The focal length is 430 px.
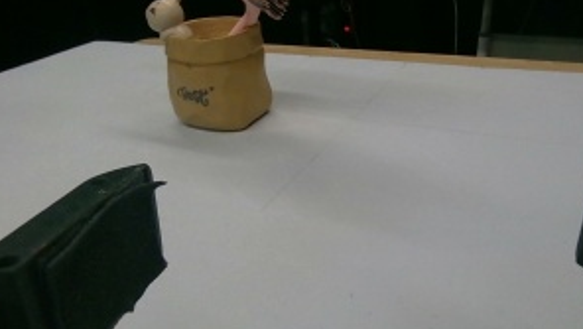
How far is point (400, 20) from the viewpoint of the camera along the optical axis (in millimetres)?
1796

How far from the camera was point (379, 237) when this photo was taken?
0.223 m

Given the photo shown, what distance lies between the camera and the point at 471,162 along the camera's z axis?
10.69 inches

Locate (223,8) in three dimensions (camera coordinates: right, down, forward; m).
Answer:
(-0.237, -0.552, 1.550)

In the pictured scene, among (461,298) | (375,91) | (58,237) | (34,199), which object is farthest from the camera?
(375,91)

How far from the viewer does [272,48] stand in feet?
2.077

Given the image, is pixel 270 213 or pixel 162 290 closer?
pixel 162 290

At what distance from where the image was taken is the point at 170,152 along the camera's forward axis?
338mm

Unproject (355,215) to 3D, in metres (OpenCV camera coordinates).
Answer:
(0.037, 0.029, 0.241)

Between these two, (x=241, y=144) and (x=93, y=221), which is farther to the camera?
(x=241, y=144)

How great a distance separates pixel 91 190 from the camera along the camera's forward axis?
80mm

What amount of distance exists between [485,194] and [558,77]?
0.695ft

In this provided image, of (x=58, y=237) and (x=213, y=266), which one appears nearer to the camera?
(x=58, y=237)

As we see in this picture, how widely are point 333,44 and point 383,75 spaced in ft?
5.715

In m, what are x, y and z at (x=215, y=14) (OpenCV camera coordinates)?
(-0.269, -0.539, 1.575)

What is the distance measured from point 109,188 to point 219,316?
13.0cm

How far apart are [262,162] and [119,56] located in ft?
1.310

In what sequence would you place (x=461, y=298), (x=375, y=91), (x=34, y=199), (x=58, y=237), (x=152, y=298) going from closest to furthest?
(x=58, y=237), (x=461, y=298), (x=152, y=298), (x=34, y=199), (x=375, y=91)

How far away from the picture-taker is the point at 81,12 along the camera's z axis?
1.423m

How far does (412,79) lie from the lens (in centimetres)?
41.6

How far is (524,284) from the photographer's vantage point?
18.2 centimetres

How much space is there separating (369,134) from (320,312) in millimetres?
170

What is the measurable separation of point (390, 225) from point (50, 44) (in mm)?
1427
